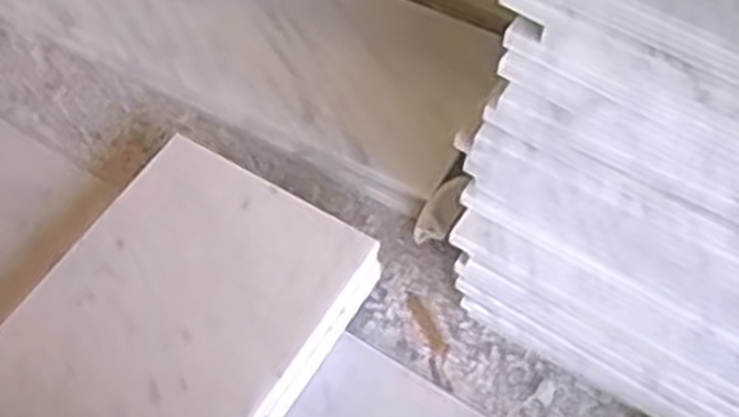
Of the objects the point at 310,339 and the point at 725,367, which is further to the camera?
the point at 310,339

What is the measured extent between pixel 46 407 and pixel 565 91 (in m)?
0.309

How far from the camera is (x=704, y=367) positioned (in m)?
0.487

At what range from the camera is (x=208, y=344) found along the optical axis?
527 millimetres

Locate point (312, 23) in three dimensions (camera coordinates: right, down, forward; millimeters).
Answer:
(-42, -134, 686)

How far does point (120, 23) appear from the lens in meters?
0.686

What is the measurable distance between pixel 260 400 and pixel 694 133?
0.260 metres

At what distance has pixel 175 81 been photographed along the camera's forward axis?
66.8 cm

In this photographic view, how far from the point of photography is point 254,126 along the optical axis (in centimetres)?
66.0

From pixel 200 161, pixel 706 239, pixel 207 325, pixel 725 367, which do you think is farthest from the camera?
pixel 200 161

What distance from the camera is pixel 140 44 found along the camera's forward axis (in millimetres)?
678

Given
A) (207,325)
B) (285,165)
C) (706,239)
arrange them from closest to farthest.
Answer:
(706,239), (207,325), (285,165)

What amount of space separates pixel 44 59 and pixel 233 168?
22.1 centimetres

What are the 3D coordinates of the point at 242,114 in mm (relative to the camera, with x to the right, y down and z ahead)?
(-89, -66, 662)

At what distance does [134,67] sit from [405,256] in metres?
0.236

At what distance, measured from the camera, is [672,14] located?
35.9 centimetres

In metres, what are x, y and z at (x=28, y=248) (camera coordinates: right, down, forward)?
(-0.220, 0.026, 0.596)

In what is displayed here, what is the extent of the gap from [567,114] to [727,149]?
0.200ft

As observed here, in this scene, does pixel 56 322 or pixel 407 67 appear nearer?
pixel 56 322

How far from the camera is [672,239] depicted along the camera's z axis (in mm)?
423

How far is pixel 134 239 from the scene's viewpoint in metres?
0.562

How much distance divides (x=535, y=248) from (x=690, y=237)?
0.089m

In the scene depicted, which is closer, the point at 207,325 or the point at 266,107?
the point at 207,325
